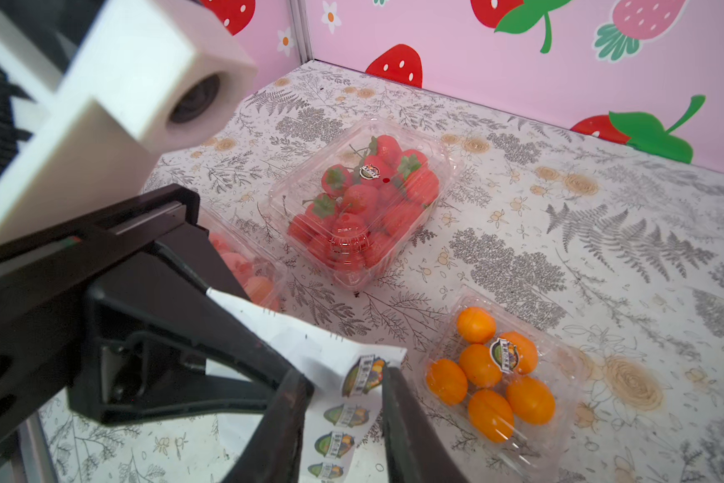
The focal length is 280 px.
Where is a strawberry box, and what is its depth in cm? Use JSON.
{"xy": [362, 204], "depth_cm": 31.2}
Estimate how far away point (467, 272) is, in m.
0.320
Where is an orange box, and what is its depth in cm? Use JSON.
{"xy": [492, 372], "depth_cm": 22.5}
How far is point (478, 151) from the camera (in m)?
0.446
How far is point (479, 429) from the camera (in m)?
0.218
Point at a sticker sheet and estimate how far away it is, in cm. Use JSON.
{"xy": [293, 338], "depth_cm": 9.7}
